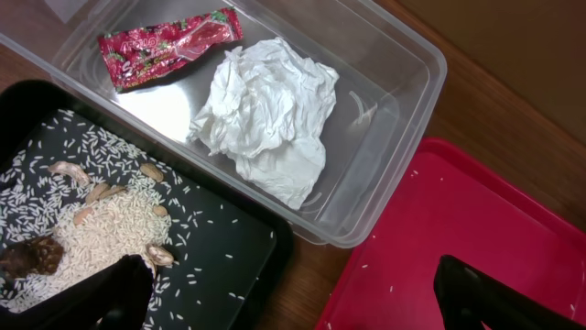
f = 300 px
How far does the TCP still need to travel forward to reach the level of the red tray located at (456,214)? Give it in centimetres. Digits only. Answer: 21.1
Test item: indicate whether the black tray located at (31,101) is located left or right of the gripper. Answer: left
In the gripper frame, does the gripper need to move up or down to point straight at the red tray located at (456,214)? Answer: down
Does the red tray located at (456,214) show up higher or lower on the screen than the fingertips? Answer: Higher.
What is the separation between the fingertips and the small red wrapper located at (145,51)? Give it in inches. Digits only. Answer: 11.1
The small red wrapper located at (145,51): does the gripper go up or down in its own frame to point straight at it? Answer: up
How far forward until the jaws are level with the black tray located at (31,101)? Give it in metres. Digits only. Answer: 0.184
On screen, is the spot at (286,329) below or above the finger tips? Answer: Below.
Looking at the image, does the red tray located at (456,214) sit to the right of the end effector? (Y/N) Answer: Y.
